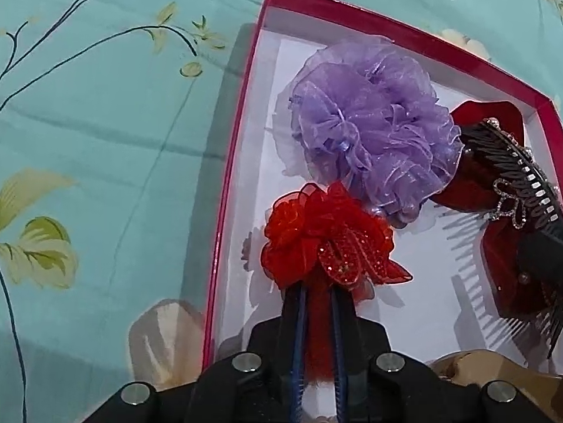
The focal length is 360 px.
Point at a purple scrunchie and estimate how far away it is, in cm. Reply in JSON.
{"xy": [371, 124], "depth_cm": 14.6}
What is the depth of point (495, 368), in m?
0.12
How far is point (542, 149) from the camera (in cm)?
22.3
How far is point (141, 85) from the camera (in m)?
0.14
